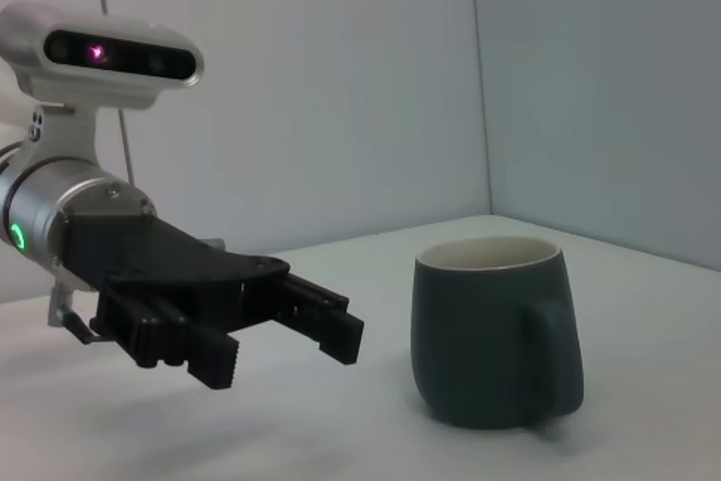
What would you say the width of the grey cup at pixel (493, 330) is?

About 9.1 centimetres.

